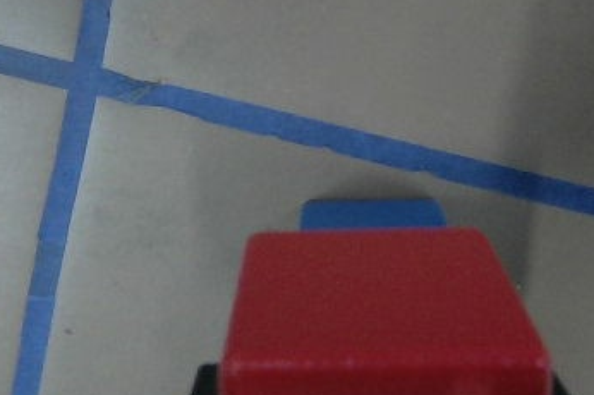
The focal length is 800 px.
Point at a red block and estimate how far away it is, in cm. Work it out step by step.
Pixel: (387, 382)
Edge pixels: (220, 378), (550, 378)
Size in the image = 550 - 220 = 330 px
True size: about 5.3 cm
Depth = focal length * true size / size in the image = 800 * 5.3 / 330 = 12.8 cm
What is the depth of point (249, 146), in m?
0.278
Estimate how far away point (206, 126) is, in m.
0.277
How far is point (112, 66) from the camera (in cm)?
27.3
